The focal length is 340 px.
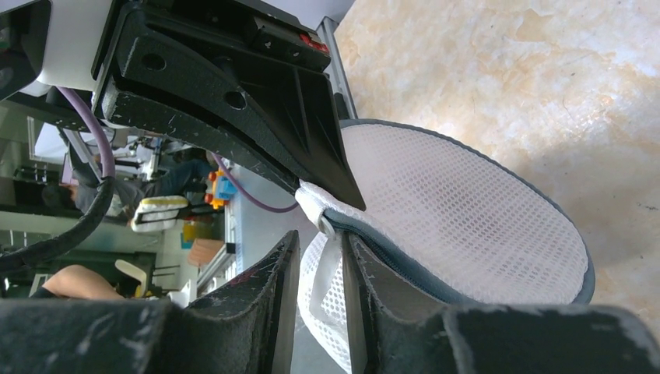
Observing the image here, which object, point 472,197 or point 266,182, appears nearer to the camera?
point 472,197

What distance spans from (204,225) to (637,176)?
11.905 feet

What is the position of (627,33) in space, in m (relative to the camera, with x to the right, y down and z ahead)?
(0.225, -0.118, 0.253)

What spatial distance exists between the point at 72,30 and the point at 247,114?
2.91 inches

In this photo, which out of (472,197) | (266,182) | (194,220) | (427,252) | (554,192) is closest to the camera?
(427,252)

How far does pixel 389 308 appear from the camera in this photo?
68mm

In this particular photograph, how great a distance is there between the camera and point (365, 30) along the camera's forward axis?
0.555 meters

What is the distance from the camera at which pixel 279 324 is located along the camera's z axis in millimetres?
88

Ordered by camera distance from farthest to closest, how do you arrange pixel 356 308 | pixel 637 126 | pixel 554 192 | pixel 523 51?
pixel 523 51
pixel 554 192
pixel 637 126
pixel 356 308

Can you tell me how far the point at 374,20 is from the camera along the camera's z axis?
1.764ft

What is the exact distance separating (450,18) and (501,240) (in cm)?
33.6

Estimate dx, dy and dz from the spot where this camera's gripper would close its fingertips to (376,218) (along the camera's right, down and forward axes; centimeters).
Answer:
(2.5, -0.7, 0.9)

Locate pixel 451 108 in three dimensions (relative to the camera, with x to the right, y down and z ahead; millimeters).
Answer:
(137, -91, 378)

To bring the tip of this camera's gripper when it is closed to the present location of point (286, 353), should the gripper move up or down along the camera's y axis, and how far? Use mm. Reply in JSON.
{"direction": "down", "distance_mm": 32}

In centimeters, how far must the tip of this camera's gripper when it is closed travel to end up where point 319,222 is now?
0.8

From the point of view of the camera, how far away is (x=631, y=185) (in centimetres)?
23.5

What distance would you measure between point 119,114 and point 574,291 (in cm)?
22.3

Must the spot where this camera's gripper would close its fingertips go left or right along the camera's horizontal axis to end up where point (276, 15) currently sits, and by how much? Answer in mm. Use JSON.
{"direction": "left", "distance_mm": 22}

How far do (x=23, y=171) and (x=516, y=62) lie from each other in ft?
17.236

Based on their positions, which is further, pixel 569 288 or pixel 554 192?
pixel 554 192

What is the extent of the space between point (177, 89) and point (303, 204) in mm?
72

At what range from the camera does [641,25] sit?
0.246 metres

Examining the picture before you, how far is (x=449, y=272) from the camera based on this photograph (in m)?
0.146

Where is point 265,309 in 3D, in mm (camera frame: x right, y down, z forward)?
(-14, 25, 71)

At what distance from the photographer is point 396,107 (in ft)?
1.502

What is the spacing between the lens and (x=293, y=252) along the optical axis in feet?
0.401
